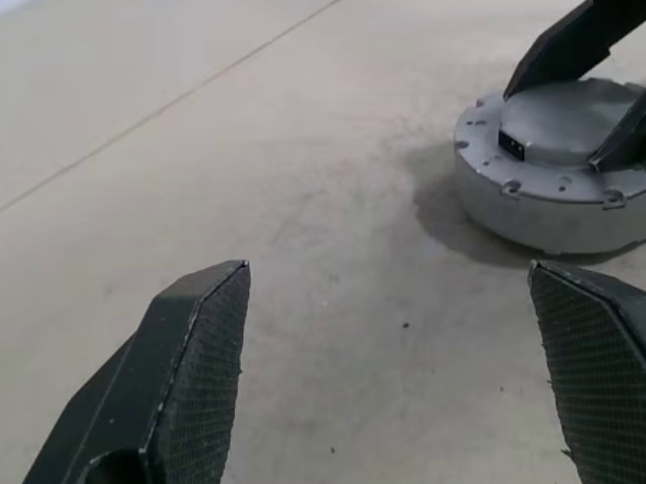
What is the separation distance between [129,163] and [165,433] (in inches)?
11.21

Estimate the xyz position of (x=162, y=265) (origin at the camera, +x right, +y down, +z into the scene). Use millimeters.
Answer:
(-70, 10, 249)

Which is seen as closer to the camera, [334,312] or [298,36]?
[334,312]

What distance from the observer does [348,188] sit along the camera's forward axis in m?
0.267

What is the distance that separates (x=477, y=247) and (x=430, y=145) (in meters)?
0.080

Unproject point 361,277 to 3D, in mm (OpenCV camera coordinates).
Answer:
(15, 14, 221)

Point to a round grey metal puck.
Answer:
(557, 188)

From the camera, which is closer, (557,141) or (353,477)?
(353,477)

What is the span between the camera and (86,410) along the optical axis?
6.5 centimetres

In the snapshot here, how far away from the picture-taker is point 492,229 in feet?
0.721

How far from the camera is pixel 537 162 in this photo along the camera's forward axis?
204 mm

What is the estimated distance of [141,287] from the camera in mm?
241

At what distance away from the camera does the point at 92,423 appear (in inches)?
2.47

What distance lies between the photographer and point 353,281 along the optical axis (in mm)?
220

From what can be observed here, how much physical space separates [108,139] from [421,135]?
0.197 meters

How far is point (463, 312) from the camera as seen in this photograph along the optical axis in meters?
0.199

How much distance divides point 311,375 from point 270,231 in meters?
0.082

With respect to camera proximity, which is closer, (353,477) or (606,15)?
(353,477)
